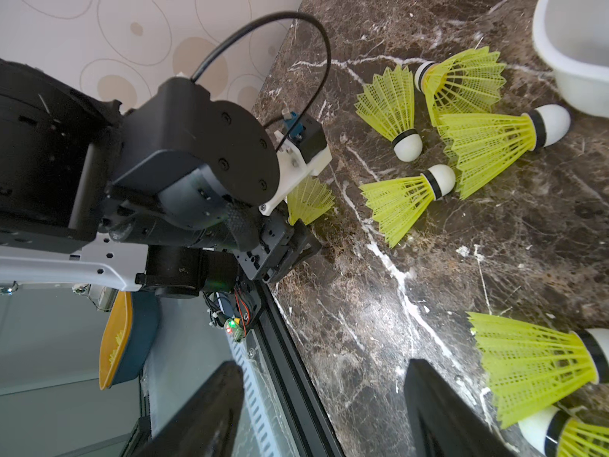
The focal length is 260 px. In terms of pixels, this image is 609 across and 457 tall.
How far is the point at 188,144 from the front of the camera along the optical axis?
0.395 feet

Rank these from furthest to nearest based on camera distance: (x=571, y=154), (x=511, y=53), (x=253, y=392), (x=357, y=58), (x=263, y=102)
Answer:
(x=263, y=102) → (x=253, y=392) → (x=357, y=58) → (x=511, y=53) → (x=571, y=154)

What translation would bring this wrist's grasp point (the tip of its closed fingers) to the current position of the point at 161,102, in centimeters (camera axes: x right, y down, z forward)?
(-7.4, -10.5, 3.0)

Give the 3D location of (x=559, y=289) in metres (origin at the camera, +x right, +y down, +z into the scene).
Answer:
(0.175, 0.039, 0.161)

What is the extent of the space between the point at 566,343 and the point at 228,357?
43.4 centimetres

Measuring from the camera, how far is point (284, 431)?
0.32 m

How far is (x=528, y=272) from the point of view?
17.4 cm

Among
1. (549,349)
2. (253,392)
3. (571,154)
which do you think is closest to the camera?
(549,349)

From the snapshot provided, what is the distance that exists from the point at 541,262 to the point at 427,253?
0.08m

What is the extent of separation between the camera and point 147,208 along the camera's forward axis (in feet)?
0.50

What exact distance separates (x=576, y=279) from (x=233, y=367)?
0.21 m

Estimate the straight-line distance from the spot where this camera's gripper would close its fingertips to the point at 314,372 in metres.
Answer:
0.24

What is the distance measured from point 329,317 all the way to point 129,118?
0.25 m

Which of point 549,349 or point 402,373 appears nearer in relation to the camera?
point 549,349

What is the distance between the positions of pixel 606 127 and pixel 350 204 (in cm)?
21.5

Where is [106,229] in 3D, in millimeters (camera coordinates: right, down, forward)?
(-116, 0, 161)

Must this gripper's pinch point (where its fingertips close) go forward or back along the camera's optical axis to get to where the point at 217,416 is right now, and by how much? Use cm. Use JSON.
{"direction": "back", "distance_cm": 1.8}

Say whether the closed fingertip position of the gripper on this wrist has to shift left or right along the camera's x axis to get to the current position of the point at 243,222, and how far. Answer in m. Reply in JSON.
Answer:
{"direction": "left", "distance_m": 0.043}

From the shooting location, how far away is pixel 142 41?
19.01 inches

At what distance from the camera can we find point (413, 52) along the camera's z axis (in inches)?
11.08

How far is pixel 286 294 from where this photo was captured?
368mm

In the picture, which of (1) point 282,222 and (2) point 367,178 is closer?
(1) point 282,222

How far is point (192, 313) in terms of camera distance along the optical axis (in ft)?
1.90

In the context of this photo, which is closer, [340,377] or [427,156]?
[427,156]

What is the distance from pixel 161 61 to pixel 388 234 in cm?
54.3

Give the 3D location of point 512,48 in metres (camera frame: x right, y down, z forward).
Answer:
(0.181, -0.146, 0.207)

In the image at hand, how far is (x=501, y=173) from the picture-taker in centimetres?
19.7
